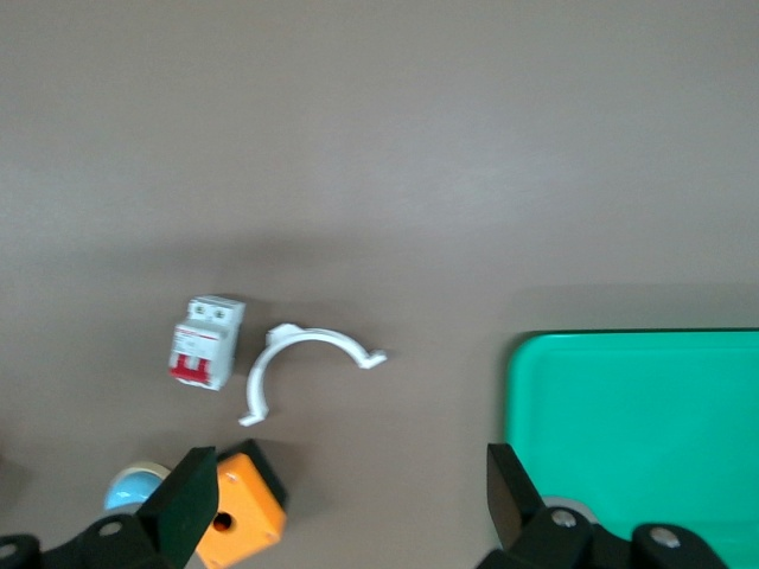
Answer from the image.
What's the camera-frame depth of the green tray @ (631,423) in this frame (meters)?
0.466 m
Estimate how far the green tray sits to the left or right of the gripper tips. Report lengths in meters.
Right by 0.268 m
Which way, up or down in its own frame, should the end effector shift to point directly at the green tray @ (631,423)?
Down
